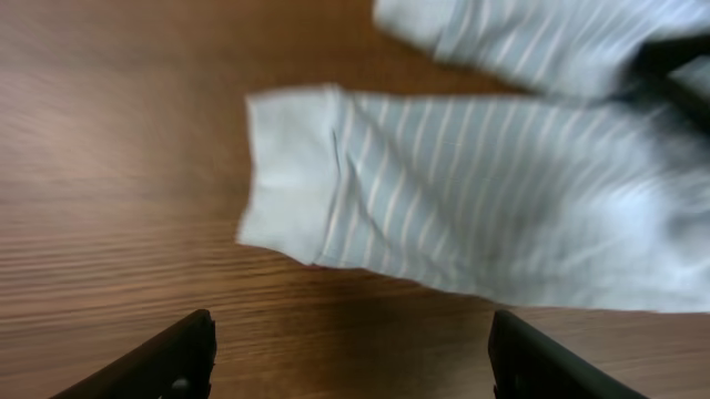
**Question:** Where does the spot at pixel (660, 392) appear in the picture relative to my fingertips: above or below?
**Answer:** below

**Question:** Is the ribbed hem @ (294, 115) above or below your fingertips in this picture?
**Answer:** above

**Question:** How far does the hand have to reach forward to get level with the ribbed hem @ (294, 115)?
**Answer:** 75mm

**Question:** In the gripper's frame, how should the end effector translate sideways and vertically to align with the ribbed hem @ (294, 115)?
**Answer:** left: 24mm; up: 39mm

